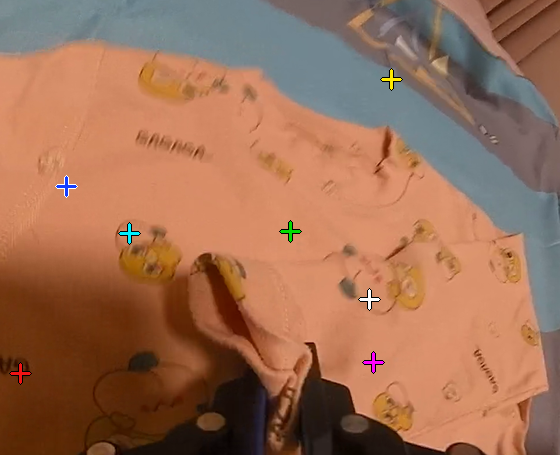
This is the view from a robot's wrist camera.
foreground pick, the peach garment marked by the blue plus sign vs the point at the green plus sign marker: the peach garment marked by the blue plus sign
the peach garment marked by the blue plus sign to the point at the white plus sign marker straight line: 0.14 m
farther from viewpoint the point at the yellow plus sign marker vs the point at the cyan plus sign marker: the point at the yellow plus sign marker
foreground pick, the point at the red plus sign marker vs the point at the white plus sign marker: the point at the red plus sign marker
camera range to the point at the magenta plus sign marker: 0.15 m
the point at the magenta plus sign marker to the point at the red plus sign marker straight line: 0.15 m
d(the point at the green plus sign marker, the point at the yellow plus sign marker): 0.25 m
